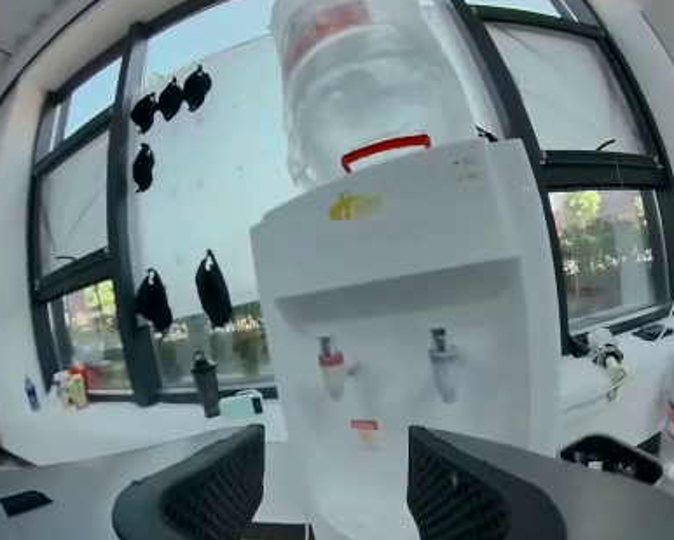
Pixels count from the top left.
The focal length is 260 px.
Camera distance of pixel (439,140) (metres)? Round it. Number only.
0.28
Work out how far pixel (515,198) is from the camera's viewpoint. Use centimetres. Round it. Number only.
18
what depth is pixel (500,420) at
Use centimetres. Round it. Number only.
20
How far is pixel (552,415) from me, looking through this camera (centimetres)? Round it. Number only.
16
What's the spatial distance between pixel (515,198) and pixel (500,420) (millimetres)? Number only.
197
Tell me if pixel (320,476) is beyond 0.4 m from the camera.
No.
